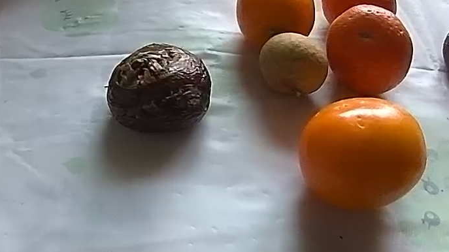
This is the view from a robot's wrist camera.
With x increasing rightward in the image, would sorting the list [the largest orange at pixel x=361, y=149, the dark mottled fruit at pixel x=161, y=85] by descending x leave it unchanged? yes
To bring the dark mottled fruit at pixel x=161, y=85 horizontally closer to the largest orange at pixel x=361, y=149, is moving it rightward in the image the wrong way? no
Reading the image from its top edge downward, does the largest orange at pixel x=361, y=149 come before the dark mottled fruit at pixel x=161, y=85? no
If you cropped rows off the bottom of the photo one at a time, which of the dark mottled fruit at pixel x=161, y=85 or the largest orange at pixel x=361, y=149 would disappear first? the largest orange
